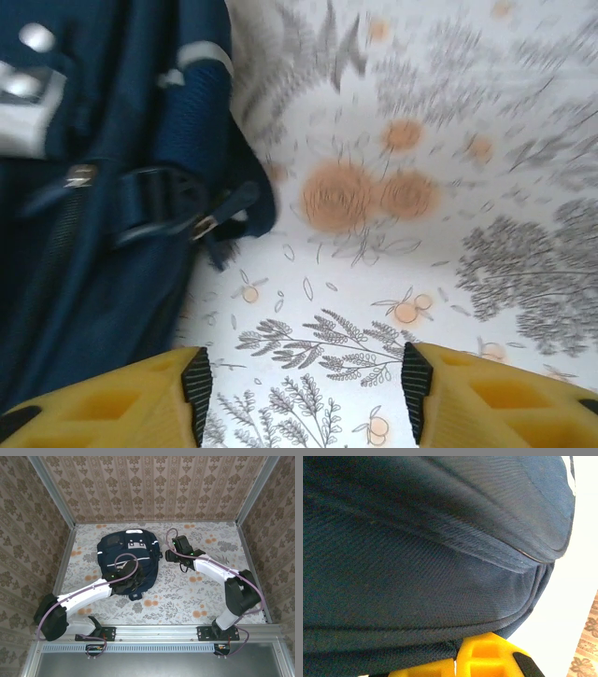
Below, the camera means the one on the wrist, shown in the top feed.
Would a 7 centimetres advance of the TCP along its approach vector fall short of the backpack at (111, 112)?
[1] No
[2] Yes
[2] Yes
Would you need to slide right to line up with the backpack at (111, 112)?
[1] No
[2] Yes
[1] No
